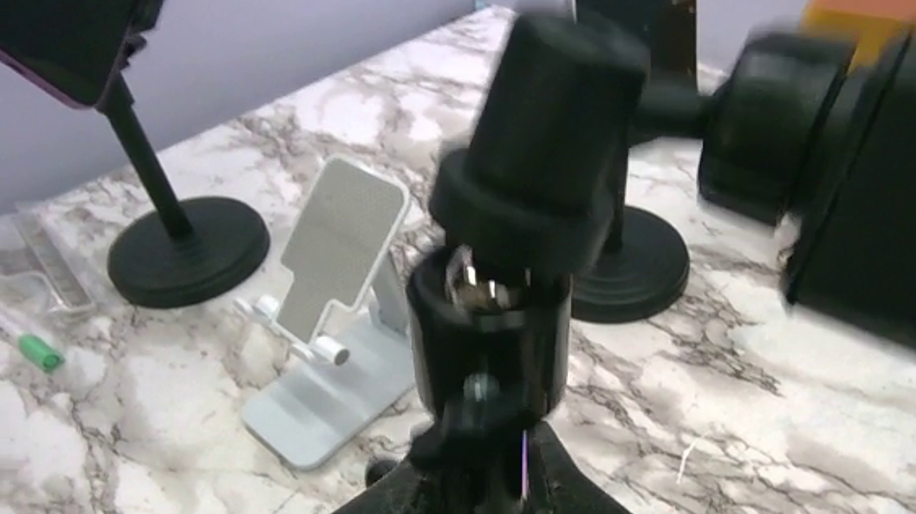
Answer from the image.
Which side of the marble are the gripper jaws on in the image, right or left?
left
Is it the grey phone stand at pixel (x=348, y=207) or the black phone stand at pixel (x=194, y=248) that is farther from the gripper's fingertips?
black phone stand
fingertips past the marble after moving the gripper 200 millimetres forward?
yep
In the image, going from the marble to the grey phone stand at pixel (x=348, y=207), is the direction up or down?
up
